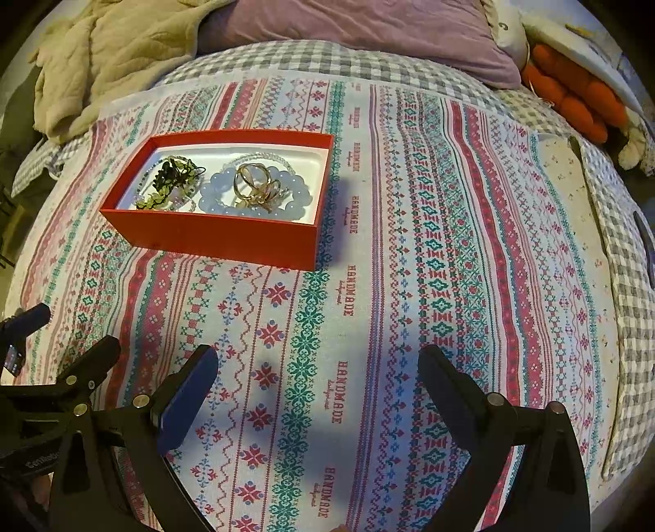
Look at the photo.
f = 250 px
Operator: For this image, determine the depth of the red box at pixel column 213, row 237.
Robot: ~15.5 cm
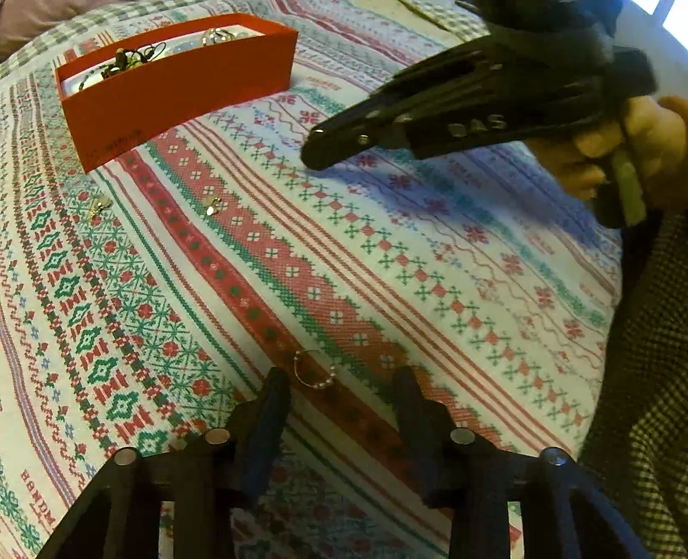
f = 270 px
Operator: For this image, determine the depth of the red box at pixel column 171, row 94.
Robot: ~13.7 cm
